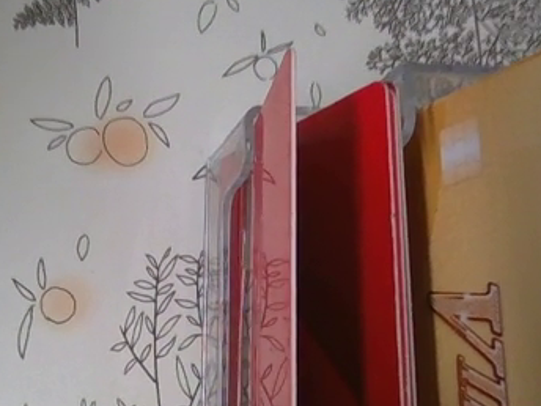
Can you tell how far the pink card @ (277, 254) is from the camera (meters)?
0.077

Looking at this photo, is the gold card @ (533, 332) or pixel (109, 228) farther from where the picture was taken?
pixel (109, 228)

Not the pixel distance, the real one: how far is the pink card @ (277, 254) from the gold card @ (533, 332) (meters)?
0.039

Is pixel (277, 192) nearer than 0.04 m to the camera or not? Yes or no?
No

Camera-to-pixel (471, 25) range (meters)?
0.179

